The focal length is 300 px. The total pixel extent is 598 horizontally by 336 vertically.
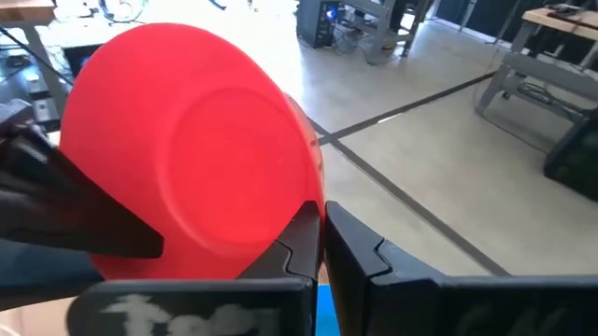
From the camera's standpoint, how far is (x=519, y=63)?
2377mm

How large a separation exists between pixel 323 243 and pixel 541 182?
2.531 metres

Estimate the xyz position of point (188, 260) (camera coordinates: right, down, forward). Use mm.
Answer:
(-53, 45, 146)

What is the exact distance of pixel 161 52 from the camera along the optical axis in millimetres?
123

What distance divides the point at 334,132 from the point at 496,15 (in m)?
3.539

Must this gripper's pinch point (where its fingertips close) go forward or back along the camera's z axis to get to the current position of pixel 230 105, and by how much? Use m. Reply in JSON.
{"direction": "forward", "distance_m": 0.029}

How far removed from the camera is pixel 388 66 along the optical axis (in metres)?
3.332

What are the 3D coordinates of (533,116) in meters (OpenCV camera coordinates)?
(2.096, -0.447, 2.685)

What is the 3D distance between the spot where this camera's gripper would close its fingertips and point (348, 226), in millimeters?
25

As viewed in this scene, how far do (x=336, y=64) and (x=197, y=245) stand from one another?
3314 mm

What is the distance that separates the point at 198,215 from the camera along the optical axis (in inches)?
6.00

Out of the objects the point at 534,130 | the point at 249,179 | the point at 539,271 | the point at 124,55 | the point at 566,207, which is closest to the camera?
the point at 124,55

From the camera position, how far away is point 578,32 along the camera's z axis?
6.325ft

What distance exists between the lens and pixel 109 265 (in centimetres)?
13.4

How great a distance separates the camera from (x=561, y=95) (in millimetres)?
2472

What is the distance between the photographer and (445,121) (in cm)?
253.6

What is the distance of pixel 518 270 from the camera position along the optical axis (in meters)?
1.486

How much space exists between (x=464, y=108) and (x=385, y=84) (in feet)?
2.460

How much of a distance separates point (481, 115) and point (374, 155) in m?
1.312

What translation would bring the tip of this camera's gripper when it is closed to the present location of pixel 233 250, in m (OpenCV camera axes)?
(-0.042, 0.023, 0.040)

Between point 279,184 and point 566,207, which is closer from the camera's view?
point 279,184

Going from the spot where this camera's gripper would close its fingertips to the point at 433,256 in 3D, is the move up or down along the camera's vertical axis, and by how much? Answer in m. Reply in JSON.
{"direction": "down", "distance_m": 0.422}

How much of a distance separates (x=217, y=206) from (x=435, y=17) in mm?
5622

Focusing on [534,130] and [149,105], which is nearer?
[149,105]

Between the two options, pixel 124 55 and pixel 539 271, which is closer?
pixel 124 55

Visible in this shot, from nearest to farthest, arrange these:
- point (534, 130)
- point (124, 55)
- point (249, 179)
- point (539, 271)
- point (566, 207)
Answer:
point (124, 55) < point (249, 179) < point (539, 271) < point (566, 207) < point (534, 130)

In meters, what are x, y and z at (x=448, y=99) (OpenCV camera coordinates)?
(1.419, -0.633, 2.863)
